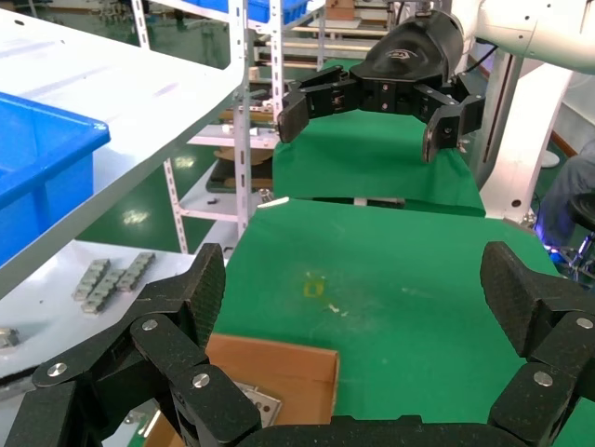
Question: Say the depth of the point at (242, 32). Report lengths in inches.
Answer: 26.6

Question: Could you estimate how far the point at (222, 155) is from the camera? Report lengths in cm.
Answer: 222.1

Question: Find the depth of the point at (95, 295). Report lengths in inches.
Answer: 32.1

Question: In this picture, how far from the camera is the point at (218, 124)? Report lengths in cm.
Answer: 171.0

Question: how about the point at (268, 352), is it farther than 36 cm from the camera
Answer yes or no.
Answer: yes

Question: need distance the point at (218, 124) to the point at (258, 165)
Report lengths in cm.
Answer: 32.1

